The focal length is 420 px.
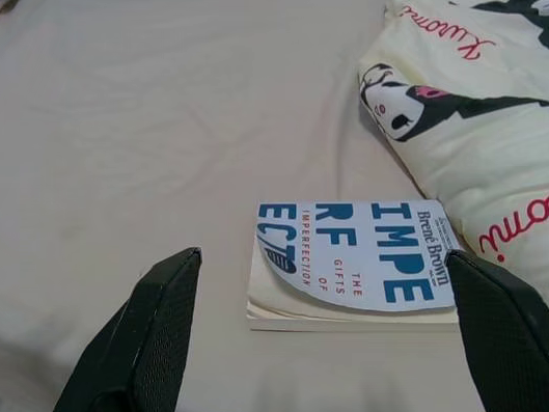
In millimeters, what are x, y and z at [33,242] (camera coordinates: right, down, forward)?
(-266, 40, 473)

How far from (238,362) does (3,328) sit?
243mm

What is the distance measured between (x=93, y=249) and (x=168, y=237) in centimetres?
8.1

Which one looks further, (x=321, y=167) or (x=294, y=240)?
(x=321, y=167)

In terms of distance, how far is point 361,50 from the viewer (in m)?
0.660

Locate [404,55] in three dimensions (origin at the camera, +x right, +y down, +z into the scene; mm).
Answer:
(168, -195, 549)

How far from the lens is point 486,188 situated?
1.245 feet

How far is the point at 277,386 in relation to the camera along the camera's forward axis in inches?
13.89

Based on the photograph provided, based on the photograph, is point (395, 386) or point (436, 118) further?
point (436, 118)

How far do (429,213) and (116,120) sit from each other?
428 millimetres

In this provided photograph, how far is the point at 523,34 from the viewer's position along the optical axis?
562mm

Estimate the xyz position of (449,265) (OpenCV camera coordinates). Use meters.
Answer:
(0.046, 0.016, 0.110)

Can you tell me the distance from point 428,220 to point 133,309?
15.24 inches

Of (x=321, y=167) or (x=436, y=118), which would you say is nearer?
(x=436, y=118)

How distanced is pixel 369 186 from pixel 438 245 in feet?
0.362

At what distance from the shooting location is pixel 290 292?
38.9 cm

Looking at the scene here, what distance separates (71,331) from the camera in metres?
0.406

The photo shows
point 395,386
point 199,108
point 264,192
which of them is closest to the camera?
point 395,386

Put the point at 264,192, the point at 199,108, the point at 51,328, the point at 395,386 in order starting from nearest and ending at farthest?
the point at 395,386 < the point at 51,328 < the point at 264,192 < the point at 199,108

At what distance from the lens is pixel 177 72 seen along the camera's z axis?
2.169 ft

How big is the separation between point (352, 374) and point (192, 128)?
372 mm

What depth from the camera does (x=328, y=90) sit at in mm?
599

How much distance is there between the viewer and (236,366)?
36.6 cm
